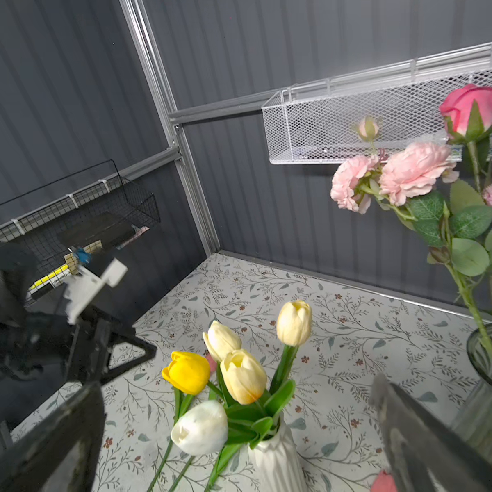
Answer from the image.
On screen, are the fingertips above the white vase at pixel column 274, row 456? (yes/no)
yes
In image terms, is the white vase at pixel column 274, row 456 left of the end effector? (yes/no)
no
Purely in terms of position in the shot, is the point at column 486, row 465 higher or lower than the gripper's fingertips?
lower
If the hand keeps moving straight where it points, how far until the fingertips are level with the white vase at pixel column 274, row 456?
about 12.1 centimeters
